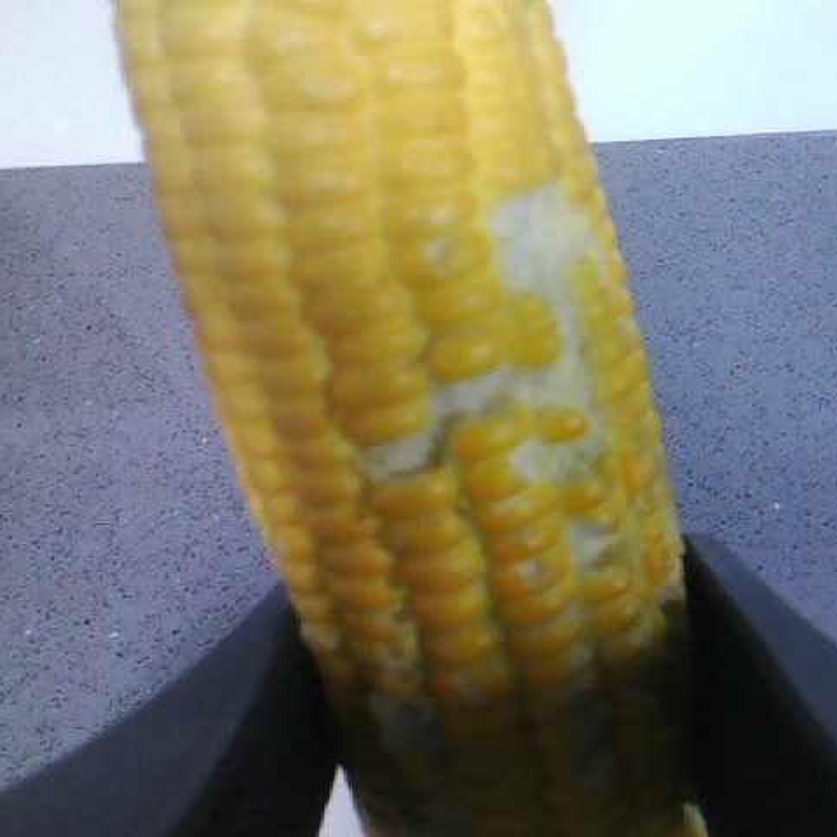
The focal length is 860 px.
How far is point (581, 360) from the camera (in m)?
0.08
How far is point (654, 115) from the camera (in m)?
0.55
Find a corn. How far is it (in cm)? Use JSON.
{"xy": [401, 271], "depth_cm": 7.5}
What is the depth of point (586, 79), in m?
0.52
